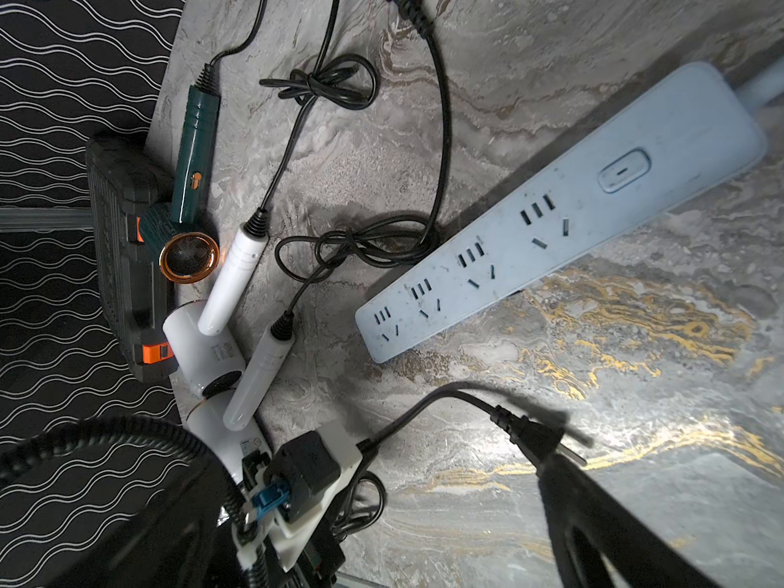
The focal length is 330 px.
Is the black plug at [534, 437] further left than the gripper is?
nope
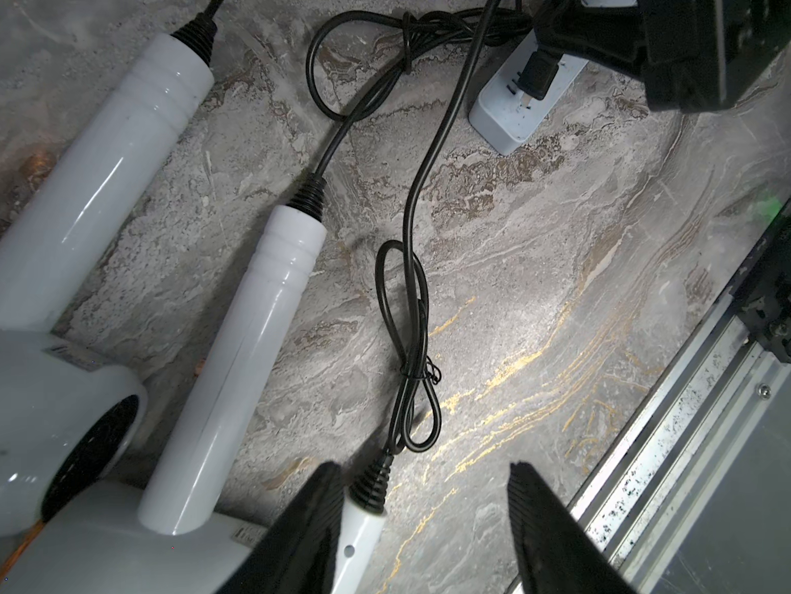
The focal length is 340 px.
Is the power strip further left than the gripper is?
nope
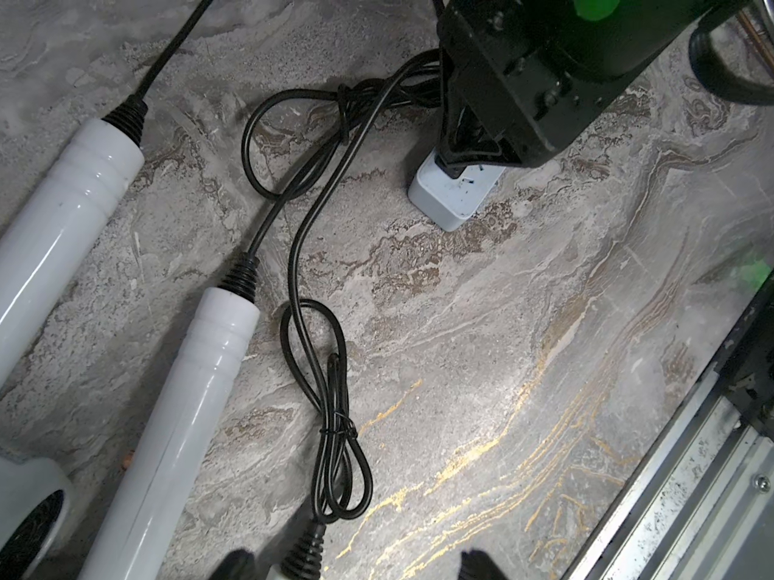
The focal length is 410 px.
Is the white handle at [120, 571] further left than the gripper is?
yep
